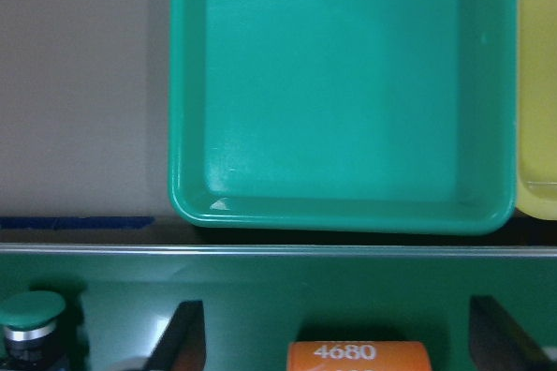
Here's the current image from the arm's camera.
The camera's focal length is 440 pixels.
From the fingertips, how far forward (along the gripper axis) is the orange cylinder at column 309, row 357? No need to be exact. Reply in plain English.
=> The forward distance from the fingertips along the gripper's pointing direction to the orange cylinder is 80mm.
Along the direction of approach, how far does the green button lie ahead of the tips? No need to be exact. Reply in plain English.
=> To be level with the green button, the gripper must still advance 110mm.
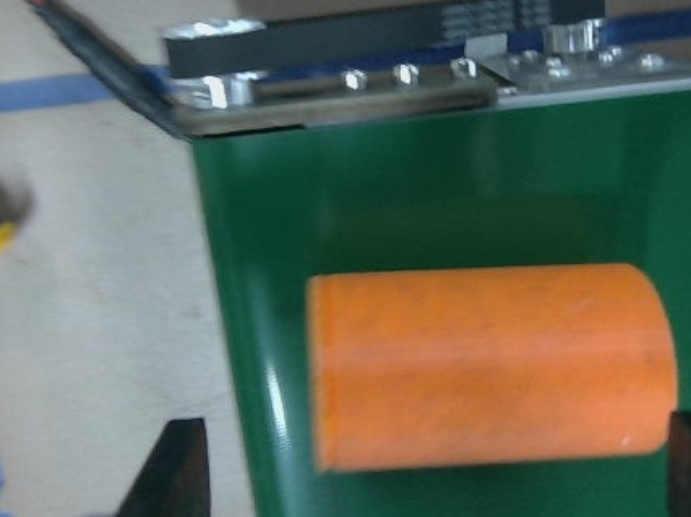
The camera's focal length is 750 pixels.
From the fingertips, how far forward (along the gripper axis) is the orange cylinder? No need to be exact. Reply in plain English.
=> The forward distance from the fingertips along the gripper's pointing direction to the orange cylinder is 30mm.
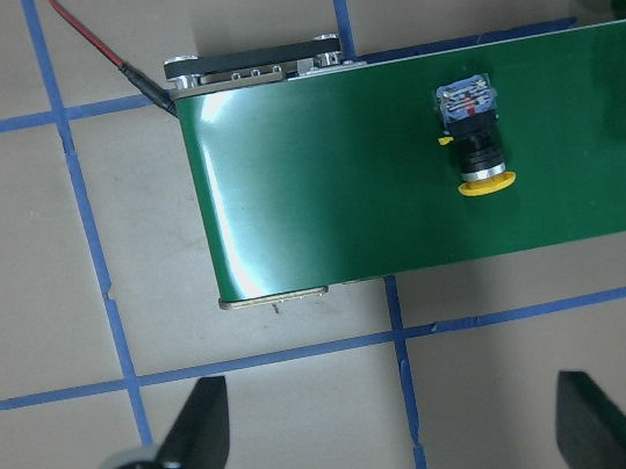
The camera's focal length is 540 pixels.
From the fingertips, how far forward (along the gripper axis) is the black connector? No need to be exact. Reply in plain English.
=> The forward distance from the fingertips along the gripper's pointing direction to the black connector is 280mm.
